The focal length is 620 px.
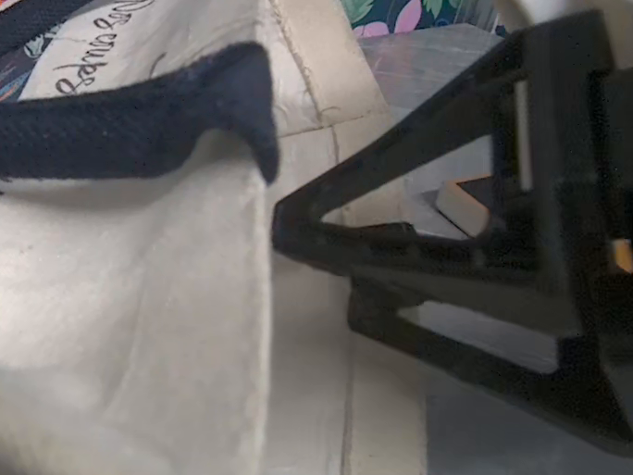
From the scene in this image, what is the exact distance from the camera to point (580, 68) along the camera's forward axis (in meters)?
0.17

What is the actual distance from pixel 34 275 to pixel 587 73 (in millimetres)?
129

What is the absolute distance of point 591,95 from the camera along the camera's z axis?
0.17m

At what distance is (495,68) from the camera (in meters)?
0.18

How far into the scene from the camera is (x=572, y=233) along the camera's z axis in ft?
0.52

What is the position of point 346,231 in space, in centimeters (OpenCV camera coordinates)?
(0.6, -0.2, 18.2)

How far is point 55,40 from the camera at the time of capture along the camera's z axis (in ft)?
0.72

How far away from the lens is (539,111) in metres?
0.16

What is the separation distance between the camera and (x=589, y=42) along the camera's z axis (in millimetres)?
173

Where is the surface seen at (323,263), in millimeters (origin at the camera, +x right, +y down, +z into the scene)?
(0, 6, 186)

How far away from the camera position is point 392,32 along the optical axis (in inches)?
32.15

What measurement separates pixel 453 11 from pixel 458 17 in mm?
11

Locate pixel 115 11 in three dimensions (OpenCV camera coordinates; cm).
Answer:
(-7.7, -8.5, 23.6)

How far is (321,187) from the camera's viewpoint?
0.643 ft
